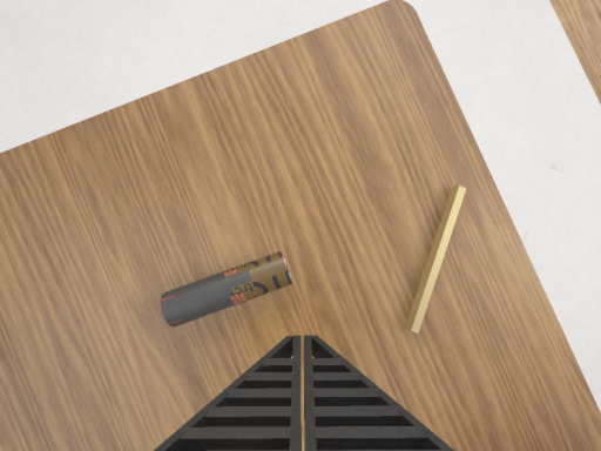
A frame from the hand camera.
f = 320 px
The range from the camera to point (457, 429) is 137 mm.
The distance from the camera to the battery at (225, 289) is 122 mm.
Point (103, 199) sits 136 mm from the camera.
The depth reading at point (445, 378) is 138 mm.
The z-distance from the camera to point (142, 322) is 134 mm.
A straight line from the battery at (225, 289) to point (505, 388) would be 127 mm long.
